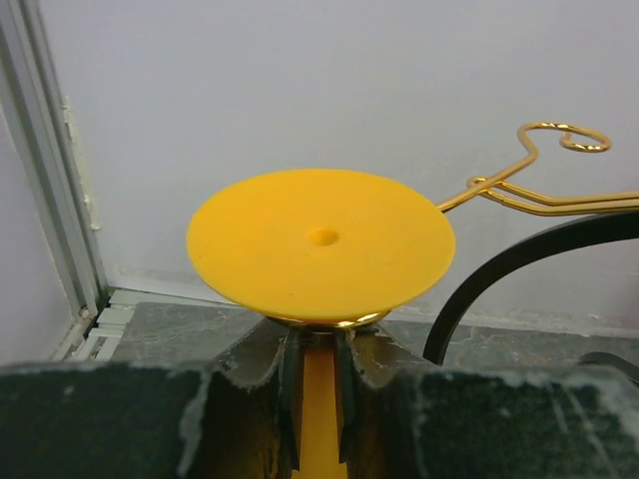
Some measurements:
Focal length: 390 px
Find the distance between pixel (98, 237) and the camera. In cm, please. 41.4cm
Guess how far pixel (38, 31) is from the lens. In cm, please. 29.8cm
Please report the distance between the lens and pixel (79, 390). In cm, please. 3.2cm
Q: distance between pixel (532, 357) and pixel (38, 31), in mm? 547mm
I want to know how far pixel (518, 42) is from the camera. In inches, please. 11.7in
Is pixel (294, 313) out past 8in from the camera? No
